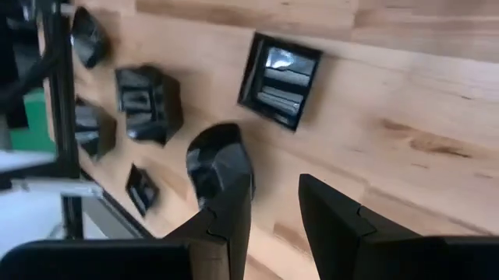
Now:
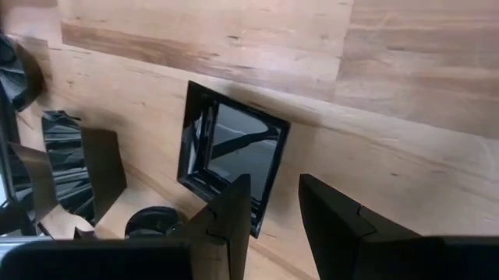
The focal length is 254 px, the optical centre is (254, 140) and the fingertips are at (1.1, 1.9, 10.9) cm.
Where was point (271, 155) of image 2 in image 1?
[307, 79]
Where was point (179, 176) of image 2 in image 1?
[239, 101]
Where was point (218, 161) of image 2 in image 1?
[266, 89]
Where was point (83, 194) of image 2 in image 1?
[150, 129]
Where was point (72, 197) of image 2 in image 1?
[140, 130]
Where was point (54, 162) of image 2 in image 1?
[126, 104]
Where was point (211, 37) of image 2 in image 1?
[268, 3]
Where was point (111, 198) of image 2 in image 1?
[173, 131]
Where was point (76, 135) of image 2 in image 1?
[147, 85]
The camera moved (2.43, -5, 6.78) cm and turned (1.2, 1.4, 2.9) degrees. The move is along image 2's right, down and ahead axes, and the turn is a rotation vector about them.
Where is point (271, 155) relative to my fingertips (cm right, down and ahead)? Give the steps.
Match in image 1: (307, 79)
Lens distortion: small
Without the rotation = (307, 79) rotated by (-1.2, -1.4, -2.9) degrees = (297, 82)
Parallax in y = 82 - 155 = -73 px
Pixels from centre = 82 - 140 = -58 px
Depth = (focal length * move down - pixels from centre * move ahead) / parallax = (254 * (-5) - (-58) * 6.78) / (-73) = (-1270 - (-393.24)) / (-73) = -876.76 / (-73) = 12.0 cm
Right of the camera = (x - centre x) * depth / focal length = (271 - 254) * 12.0 / 254 = 0.8 cm
Down from the camera = (y - centre y) * depth / focal length = (155 - 140) * 12.0 / 254 = 0.7 cm
From the fingertips = (right, down, depth) - fingertips = (0.8, 0.7, 12.0) - (1.1, 1.9, 10.9) = (-0.3, -1.2, 1.1) cm
Between the fingers? maybe
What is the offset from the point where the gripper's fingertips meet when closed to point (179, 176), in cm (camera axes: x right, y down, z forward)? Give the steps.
Match in image 1: (239, 101)
Lens distortion: small
Without the rotation = (239, 101) rotated by (-1.2, -1.4, -2.9) degrees = (231, 107)
Parallax in y = 107 - 176 = -69 px
Pixels from centre = 107 - 140 = -33 px
Depth = (focal length * move down - pixels from centre * move ahead) / parallax = (254 * (-5) - (-33) * 6.78) / (-69) = (-1270 - (-223.74)) / (-69) = -1046.26 / (-69) = 15.2 cm
Right of the camera = (x - centre x) * depth / focal length = (179 - 254) * 15.2 / 254 = -4.5 cm
Down from the camera = (y - centre y) * depth / focal length = (176 - 140) * 15.2 / 254 = 2.2 cm
From the fingertips = (right, down, depth) - fingertips = (-4.5, 2.2, 15.2) - (1.1, 1.9, 10.9) = (-5.6, 0.3, 4.3) cm
Between the fingers? no
